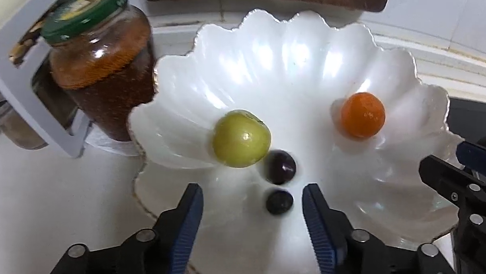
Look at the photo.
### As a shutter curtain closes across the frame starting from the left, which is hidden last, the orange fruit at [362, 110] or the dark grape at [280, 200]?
the orange fruit

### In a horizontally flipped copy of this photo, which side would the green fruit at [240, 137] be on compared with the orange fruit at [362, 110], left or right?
right

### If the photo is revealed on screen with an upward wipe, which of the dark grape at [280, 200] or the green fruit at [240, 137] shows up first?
the dark grape

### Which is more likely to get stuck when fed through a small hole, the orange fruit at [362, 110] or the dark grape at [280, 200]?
the orange fruit

